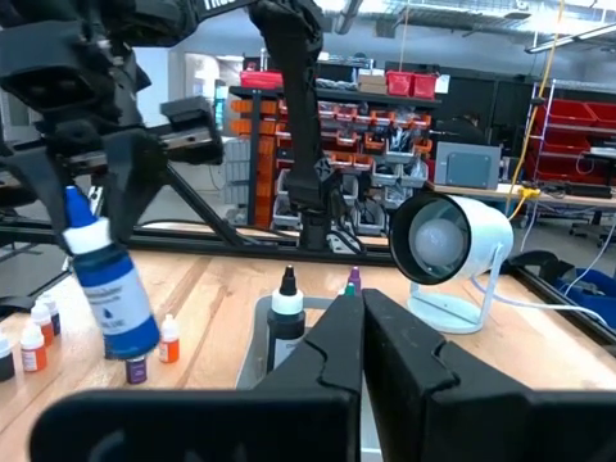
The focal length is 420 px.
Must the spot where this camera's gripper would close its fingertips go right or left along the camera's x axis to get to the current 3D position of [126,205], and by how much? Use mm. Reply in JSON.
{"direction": "left", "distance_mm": 137}

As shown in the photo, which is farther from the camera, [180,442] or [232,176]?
[232,176]

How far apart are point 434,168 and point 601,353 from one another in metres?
1.873

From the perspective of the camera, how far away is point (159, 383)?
392 mm

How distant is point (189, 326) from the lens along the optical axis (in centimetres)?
49.4

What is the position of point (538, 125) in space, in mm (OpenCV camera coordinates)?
(2112, -970, 3741)

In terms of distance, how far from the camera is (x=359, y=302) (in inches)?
3.70

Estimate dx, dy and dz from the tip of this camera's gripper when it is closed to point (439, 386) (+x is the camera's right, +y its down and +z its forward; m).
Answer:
(0.005, 0.003, -0.051)

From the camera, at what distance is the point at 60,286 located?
1.880 feet

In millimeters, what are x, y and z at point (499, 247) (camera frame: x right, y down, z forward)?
(235, 20, 503)

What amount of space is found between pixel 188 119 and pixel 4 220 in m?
0.644

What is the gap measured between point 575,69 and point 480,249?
509.1 cm

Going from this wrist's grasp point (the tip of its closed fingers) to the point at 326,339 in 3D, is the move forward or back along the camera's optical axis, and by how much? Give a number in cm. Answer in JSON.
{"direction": "back", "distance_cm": 3.4}

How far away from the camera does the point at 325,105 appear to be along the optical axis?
2256 mm

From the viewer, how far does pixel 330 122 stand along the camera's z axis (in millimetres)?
2249

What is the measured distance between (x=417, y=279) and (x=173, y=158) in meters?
0.308

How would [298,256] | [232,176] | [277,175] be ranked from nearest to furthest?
[298,256], [277,175], [232,176]

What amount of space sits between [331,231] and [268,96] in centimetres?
195.0

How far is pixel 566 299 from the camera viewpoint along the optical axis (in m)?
0.605

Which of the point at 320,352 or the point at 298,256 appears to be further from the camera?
the point at 298,256

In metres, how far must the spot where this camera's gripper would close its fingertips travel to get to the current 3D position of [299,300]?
0.261

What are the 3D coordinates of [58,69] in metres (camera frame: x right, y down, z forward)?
(-0.155, -0.100, 0.261)

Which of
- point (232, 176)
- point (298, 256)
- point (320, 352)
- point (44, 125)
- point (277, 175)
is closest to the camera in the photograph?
point (320, 352)

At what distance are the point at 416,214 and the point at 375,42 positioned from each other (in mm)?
4455

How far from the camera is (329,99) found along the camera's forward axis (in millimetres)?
2234

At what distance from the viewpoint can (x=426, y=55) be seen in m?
4.455

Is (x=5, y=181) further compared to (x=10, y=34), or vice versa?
(x=5, y=181)
